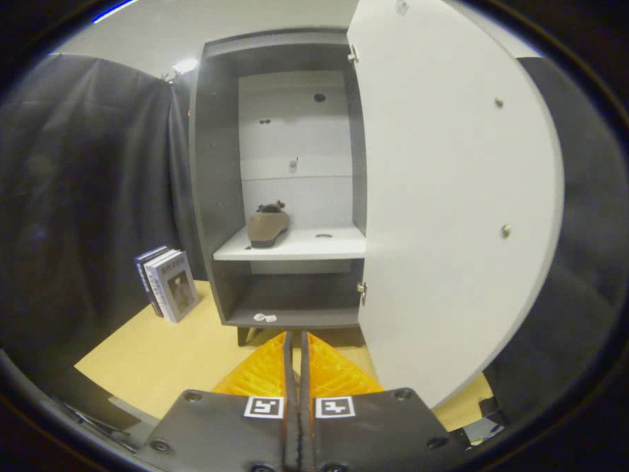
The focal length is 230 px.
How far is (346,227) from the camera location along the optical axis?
0.668 metres

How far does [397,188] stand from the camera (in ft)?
0.959

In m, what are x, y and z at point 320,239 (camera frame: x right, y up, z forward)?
(0.014, -0.010, 0.563)

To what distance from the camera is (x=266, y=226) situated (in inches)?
19.09

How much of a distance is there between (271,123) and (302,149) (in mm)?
140

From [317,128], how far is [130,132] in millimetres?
850

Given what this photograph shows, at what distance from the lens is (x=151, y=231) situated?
920 millimetres

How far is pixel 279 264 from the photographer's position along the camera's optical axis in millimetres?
778

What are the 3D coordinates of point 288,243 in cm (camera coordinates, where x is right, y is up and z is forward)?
(-6.0, -2.1, 53.5)

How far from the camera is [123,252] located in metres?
0.732

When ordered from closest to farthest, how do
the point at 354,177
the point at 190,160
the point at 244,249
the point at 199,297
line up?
the point at 190,160 → the point at 244,249 → the point at 354,177 → the point at 199,297

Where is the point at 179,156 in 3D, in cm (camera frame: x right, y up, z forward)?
(-66.4, 46.6, 93.8)

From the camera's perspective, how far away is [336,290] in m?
0.664

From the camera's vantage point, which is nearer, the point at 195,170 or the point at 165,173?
the point at 195,170

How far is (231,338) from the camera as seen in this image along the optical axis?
618 mm

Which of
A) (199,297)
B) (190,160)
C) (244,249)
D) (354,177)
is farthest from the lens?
(199,297)

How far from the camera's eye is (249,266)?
2.442 feet

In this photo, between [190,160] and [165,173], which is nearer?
[190,160]

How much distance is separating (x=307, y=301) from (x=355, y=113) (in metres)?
0.612

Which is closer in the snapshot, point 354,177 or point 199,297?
point 354,177

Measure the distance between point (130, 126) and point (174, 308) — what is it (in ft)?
3.073

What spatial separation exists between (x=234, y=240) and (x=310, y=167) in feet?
1.118

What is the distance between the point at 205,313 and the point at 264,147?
2.282 feet
